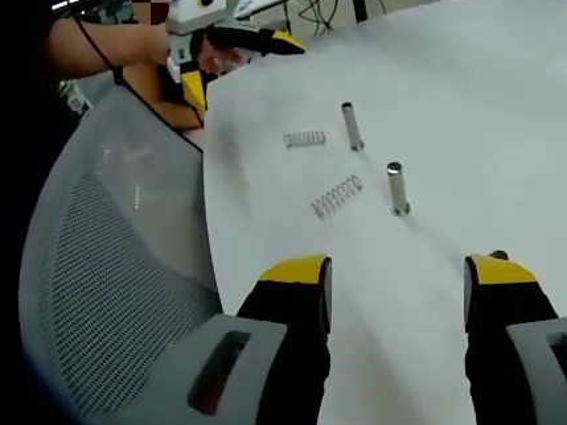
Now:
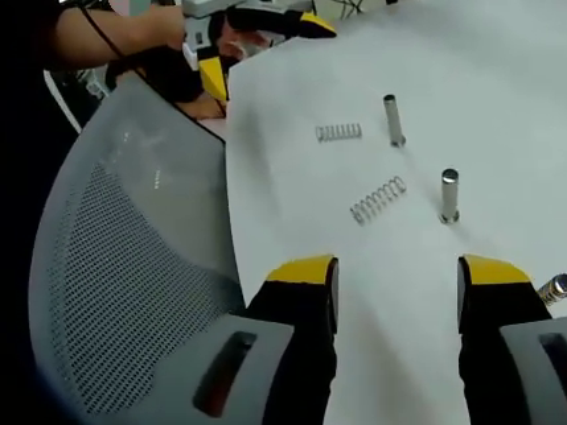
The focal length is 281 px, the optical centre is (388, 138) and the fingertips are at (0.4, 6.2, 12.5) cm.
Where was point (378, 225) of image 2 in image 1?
[338, 219]
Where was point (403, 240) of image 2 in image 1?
[360, 231]
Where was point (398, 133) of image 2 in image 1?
[357, 138]
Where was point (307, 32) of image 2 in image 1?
[279, 49]
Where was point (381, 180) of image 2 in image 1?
[340, 178]
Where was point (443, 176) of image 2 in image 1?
[388, 168]
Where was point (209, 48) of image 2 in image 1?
[190, 62]
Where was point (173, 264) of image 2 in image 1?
[155, 271]
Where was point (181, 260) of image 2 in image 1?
[163, 267]
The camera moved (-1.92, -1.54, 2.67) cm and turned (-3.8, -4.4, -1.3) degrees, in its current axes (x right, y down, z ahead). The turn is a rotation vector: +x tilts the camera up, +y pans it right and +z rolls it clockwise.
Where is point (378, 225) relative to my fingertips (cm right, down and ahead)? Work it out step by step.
Same point in image 1: (338, 219)
Lens distortion: small
Without the rotation = (338, 219) rotated by (3.8, 4.4, 1.3) degrees = (359, 198)
Shift in y = 198 - 225 = -27 px
Pixels from centre = 198 - 138 = 60 px
Depth = (focal length * move down - pixels from centre * move ahead) / shift = (281 * (-1.54) - 60 * 2.67) / (-27) = (-432.74 - 160.2) / (-27) = -592.94 / (-27) = 22.0 cm
Right of the camera ~ -0.8 cm
Down from the camera ~ 7.1 cm
Offset = (right, down, depth) - fingertips = (-0.8, 7.1, 22.0) - (0.4, 6.2, 12.5) = (-1.2, 0.9, 9.5) cm
Between the fingers? no
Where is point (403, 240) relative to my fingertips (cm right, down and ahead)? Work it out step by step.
Same point in image 1: (360, 231)
Lens distortion: small
Without the rotation = (360, 231) rotated by (3.8, 4.4, 1.3) degrees = (380, 210)
Shift in y = 210 - 240 = -30 px
Pixels from centre = 210 - 138 = 72 px
Depth = (focal length * move down - pixels from centre * move ahead) / shift = (281 * (-1.54) - 72 * 2.67) / (-30) = (-432.74 - 192.24) / (-30) = -624.98 / (-30) = 20.8 cm
Right of the camera ~ 1.2 cm
Down from the camera ~ 7.9 cm
Offset = (right, down, depth) - fingertips = (1.2, 7.9, 20.8) - (0.4, 6.2, 12.5) = (0.8, 1.7, 8.3) cm
Between the fingers? no
